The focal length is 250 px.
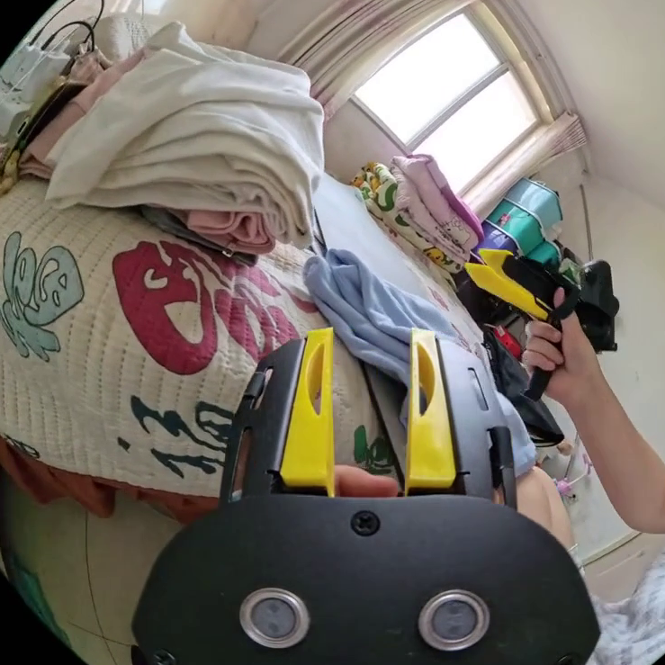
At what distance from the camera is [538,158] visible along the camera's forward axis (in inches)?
61.31

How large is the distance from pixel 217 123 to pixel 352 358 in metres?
0.248

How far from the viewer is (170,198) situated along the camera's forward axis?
0.166m

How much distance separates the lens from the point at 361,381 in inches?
10.25

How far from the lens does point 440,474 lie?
5.9cm

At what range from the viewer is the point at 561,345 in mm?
192

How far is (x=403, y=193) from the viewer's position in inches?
52.28

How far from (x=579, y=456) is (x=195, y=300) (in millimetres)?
2456

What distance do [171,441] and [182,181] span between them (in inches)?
7.71

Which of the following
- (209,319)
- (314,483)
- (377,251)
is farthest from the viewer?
(377,251)

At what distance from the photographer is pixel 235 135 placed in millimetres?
140

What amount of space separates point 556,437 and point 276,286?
3.252 feet

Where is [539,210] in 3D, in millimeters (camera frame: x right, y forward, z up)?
(1790, 1570, 1093)

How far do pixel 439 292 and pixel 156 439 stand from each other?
1270 millimetres

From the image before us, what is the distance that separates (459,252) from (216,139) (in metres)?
1.858

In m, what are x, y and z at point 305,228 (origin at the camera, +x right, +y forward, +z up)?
(-0.028, 0.234, 0.101)

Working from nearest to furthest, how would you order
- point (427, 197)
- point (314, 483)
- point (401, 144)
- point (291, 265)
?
point (314, 483) < point (291, 265) < point (427, 197) < point (401, 144)

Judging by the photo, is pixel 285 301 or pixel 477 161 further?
pixel 477 161

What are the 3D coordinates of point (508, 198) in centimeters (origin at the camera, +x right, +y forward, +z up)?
(165.5, 182.3, 130.3)

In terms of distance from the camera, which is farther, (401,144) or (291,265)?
(401,144)

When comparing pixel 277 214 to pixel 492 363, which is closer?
pixel 277 214

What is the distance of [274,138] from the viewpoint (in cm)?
15.9

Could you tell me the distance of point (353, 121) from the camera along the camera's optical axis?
5.025 feet
